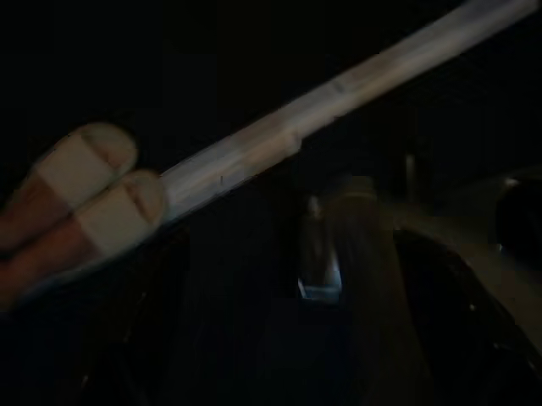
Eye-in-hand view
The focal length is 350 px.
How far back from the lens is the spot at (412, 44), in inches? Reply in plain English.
Seen from the camera, the spot at (412, 44) lies at a depth of 23.3 in.

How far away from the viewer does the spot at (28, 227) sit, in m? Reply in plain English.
The range from the camera to the spot at (28, 227) is 0.471 m.

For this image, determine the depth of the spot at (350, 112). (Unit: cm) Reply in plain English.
The range from the camera to the spot at (350, 112) is 59.1 cm.

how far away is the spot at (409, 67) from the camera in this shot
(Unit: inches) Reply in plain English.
Looking through the camera, the spot at (409, 67) is about 23.4 in away.

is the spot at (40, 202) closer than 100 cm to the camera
Yes

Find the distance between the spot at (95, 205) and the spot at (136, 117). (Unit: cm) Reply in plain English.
The distance from the spot at (95, 205) to the spot at (136, 117) is 15.8 cm.

